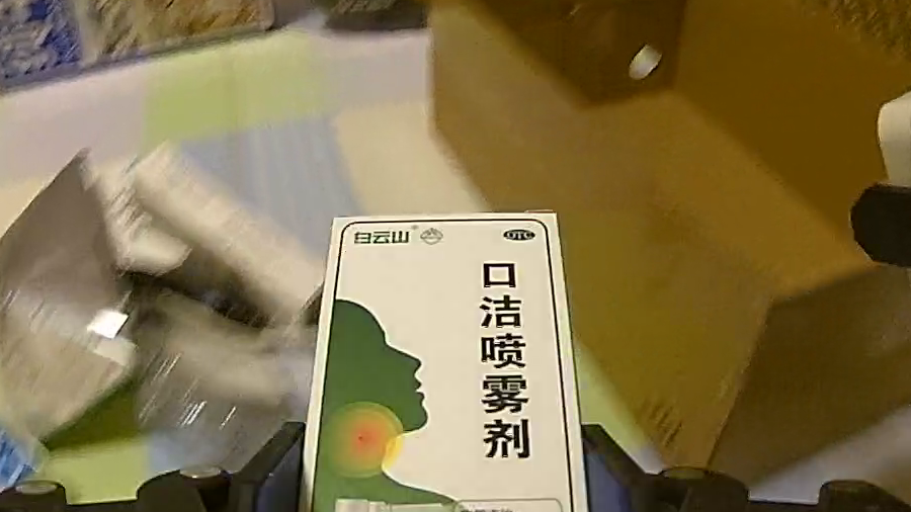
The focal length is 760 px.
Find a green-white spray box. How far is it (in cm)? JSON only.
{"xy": [445, 505], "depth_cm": 13.2}
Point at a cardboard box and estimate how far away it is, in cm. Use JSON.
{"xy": [648, 94], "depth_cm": 58.6}
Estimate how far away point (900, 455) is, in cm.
31.9
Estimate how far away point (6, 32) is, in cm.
57.6
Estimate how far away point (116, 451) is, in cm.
33.2
